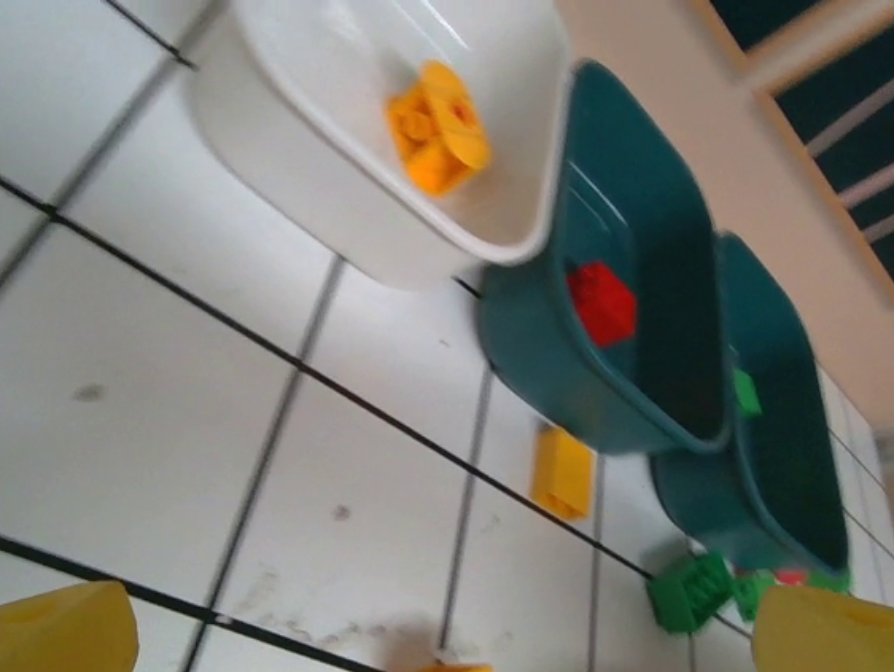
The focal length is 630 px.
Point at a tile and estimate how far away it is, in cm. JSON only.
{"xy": [99, 418], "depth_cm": 19.7}
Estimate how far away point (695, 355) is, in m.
0.402
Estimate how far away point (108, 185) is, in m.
0.223
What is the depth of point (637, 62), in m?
0.521
